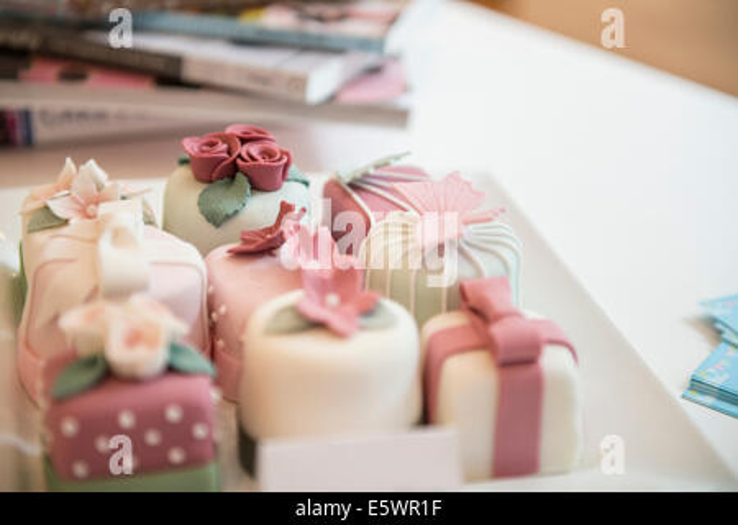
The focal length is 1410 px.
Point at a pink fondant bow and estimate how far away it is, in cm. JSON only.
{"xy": [510, 363], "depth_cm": 35.0}
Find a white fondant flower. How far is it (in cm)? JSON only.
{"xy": [125, 335], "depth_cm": 33.3}
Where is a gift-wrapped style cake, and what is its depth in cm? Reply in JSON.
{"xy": [97, 264], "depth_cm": 37.1}
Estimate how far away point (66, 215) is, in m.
0.403
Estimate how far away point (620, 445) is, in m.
0.375
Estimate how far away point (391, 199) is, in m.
0.432
